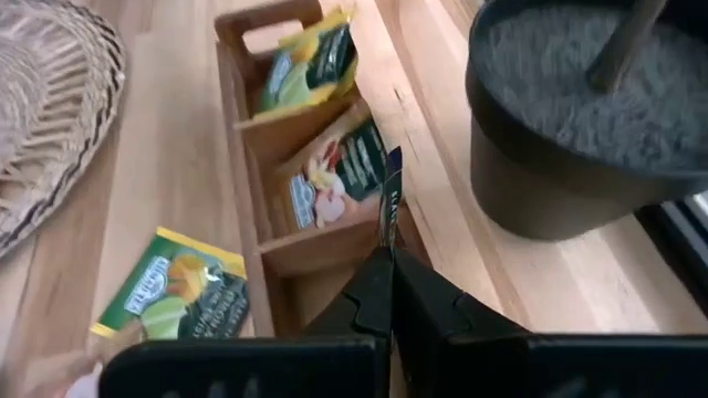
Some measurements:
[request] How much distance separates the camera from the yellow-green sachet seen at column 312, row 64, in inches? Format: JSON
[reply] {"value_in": 8.3}
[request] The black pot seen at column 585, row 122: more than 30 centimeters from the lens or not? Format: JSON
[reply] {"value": false}
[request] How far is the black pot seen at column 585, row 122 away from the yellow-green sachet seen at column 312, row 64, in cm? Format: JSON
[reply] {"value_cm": 14.3}
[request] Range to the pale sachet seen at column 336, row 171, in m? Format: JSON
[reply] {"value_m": 0.195}
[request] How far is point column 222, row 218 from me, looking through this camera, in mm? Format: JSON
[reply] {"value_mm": 227}
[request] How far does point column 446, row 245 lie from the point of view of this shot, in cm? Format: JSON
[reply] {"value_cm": 21.0}
